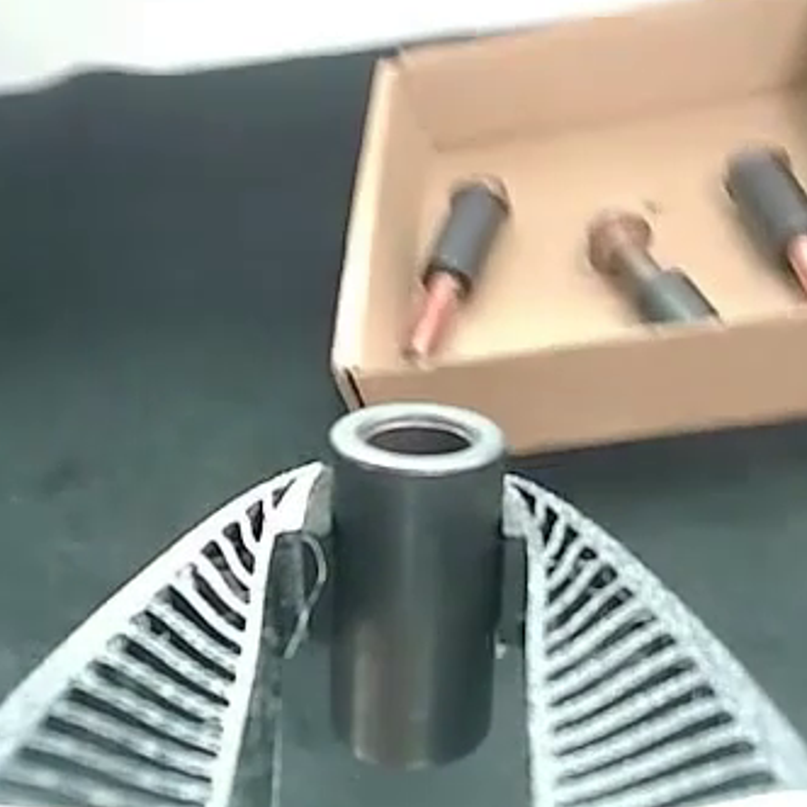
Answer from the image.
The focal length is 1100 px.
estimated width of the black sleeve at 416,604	0.019 m.
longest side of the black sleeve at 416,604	0.042 m.
